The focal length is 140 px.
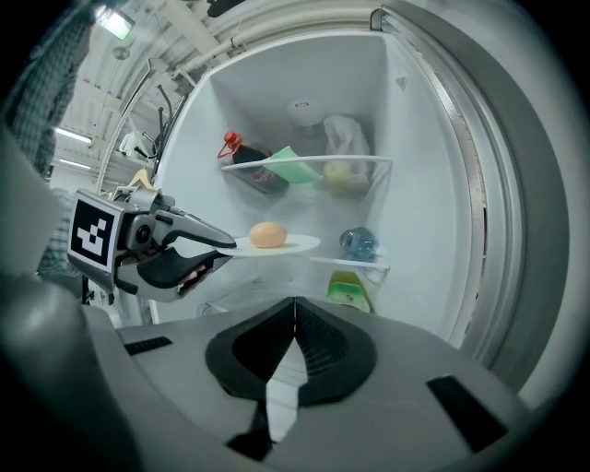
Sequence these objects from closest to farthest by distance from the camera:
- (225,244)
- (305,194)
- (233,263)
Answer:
(225,244) → (233,263) → (305,194)

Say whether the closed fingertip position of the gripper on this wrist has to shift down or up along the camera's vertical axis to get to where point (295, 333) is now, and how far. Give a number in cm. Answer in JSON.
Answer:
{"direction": "down", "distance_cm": 2.9}

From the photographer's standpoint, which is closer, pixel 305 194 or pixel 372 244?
pixel 372 244

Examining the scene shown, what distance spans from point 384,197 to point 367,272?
194 mm

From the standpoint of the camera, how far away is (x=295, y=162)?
285 millimetres

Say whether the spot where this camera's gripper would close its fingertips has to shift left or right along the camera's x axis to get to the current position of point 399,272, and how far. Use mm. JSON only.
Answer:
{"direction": "right", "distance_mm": 167}

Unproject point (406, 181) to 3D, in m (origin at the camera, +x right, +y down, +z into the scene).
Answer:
(0.168, -0.080, 0.173)

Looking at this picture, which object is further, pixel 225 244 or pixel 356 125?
pixel 356 125

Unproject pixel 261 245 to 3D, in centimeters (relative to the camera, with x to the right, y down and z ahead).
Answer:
(-4.6, 1.7, 18.5)

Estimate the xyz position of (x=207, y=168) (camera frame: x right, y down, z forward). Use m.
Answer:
(-0.216, -0.160, 0.292)

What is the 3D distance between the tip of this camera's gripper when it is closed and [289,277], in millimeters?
463

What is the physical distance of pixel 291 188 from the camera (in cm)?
56.3

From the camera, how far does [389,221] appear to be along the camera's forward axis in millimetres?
238

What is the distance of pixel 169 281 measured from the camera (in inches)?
3.76

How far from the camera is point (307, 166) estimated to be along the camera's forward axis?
320 mm

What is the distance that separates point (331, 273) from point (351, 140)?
17.33 inches

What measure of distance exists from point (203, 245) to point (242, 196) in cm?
20.6

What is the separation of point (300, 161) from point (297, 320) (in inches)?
10.96

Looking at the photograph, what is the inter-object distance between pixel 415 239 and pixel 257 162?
1.090ft

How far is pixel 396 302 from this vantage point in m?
0.172

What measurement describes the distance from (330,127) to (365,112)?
0.359 ft

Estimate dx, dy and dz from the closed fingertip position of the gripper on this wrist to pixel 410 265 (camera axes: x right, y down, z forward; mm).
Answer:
(161, -10, 48)

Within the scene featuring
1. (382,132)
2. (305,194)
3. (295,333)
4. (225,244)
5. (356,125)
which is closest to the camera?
(295,333)

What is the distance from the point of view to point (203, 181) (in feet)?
0.942

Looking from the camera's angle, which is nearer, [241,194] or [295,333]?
[295,333]

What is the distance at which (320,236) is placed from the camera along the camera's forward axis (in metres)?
0.526

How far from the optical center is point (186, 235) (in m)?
0.137
